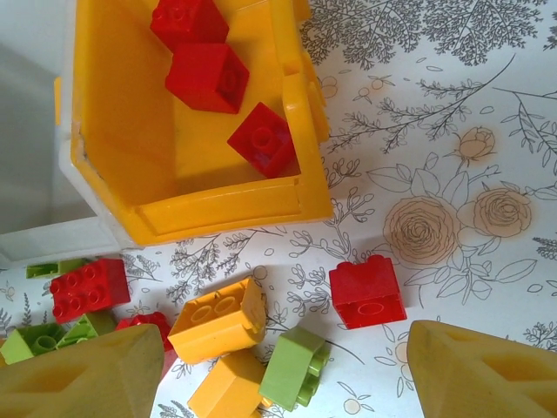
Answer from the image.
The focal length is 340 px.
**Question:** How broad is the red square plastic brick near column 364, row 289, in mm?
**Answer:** 31 mm, roughly.

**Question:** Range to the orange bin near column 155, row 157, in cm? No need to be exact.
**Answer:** The depth is 22 cm.

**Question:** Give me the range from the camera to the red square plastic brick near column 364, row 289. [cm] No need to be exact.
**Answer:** Estimated at 16 cm.

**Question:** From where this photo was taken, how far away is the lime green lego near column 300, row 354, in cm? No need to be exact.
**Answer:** The lime green lego near column 300, row 354 sits about 17 cm away.

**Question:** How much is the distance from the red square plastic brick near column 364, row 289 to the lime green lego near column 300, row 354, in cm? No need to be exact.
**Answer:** Roughly 4 cm.

